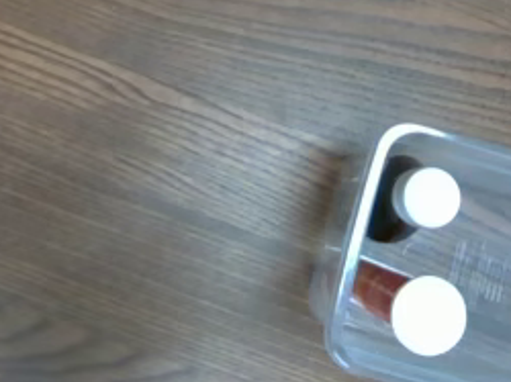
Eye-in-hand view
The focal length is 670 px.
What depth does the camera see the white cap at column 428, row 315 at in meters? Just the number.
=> 0.294
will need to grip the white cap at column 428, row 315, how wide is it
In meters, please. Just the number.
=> 0.034
